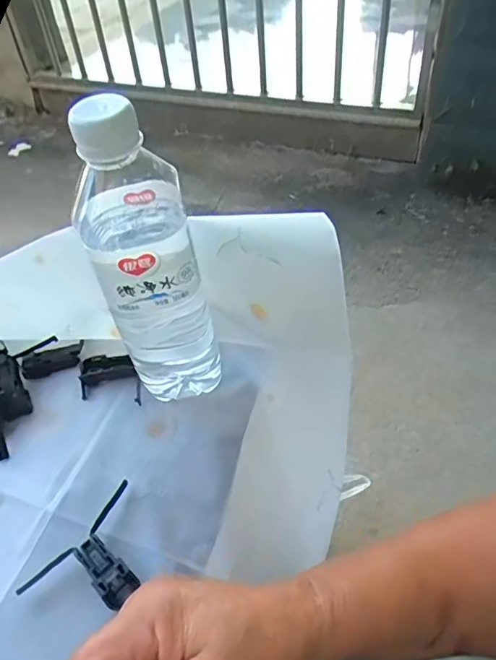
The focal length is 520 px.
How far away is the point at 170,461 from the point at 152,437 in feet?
0.08

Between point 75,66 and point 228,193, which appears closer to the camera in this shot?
point 228,193

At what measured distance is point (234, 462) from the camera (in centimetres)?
35.4

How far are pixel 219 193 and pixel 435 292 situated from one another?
0.70 meters

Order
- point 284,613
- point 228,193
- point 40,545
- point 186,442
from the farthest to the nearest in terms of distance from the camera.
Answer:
1. point 228,193
2. point 186,442
3. point 40,545
4. point 284,613

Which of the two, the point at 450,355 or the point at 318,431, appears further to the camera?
the point at 450,355

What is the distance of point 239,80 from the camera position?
1.74m

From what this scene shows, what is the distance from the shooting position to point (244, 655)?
21.0 centimetres

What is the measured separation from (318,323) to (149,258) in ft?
0.40

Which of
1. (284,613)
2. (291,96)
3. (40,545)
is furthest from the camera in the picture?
(291,96)

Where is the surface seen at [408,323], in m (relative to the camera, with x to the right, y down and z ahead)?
(0.351, -0.015, 1.143)

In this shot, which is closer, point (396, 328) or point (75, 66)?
point (396, 328)

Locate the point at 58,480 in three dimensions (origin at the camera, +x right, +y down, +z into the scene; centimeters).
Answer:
(-12.9, 10.3, 35.6)

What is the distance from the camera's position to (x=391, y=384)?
1034 millimetres

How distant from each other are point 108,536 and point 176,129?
177.0cm

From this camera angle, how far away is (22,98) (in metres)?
2.03

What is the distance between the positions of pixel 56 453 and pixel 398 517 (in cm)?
64.8

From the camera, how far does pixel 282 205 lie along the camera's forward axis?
1533 mm

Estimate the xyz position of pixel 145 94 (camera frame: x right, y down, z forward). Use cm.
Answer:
(-35.8, -82.6, 182.7)

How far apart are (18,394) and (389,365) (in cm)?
81.4

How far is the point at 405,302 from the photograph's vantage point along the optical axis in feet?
3.92

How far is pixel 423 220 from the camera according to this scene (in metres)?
1.42

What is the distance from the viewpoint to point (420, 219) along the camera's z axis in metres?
1.42
